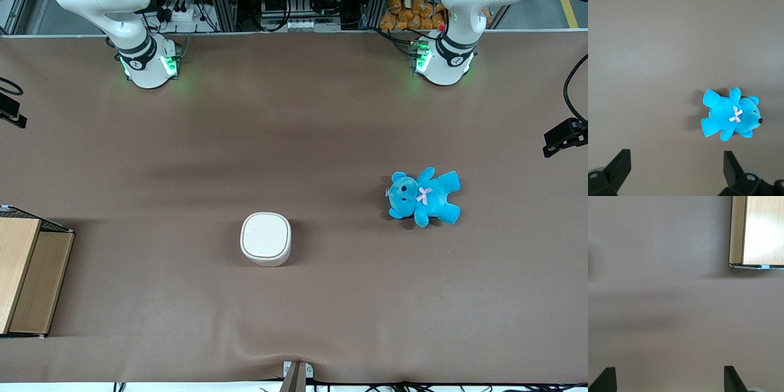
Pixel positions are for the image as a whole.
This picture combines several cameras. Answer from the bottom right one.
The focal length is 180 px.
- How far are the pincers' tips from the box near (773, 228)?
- 438 mm
